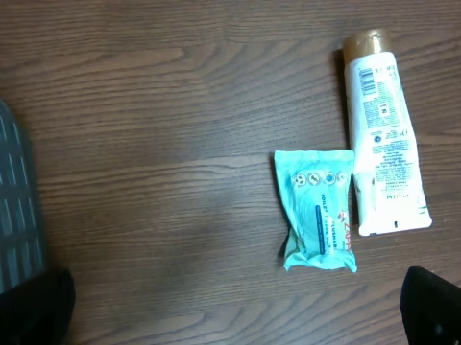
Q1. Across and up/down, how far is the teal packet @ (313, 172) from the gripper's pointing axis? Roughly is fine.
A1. Go 3 inches to the right and 3 inches down.

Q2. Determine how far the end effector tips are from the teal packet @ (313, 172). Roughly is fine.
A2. Around 10 inches to the teal packet.

